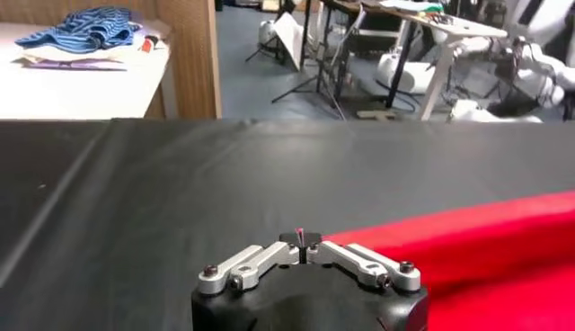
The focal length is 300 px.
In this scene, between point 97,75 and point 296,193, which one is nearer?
point 296,193

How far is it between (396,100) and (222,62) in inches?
69.95

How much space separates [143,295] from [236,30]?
4.372m

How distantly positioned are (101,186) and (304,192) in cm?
25.2

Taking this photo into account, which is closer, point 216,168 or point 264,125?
point 216,168

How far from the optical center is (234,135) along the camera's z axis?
0.478 meters

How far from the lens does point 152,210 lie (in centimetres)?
33.8

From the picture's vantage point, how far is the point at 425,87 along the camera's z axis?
108.68 inches

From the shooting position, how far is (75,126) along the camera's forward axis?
457 millimetres

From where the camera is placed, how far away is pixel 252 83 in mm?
2681

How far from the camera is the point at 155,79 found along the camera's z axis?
0.668 meters

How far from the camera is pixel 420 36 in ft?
9.020

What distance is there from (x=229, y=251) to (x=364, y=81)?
2914mm

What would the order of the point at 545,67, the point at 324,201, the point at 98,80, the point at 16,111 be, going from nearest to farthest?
the point at 324,201, the point at 16,111, the point at 98,80, the point at 545,67

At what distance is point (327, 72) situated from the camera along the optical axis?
249.3cm

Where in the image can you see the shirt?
(485,243)

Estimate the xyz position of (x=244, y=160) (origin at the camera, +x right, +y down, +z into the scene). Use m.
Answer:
(-0.063, -0.008, 0.429)

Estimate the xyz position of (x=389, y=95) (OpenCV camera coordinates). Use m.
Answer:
(0.840, -0.582, 2.434)
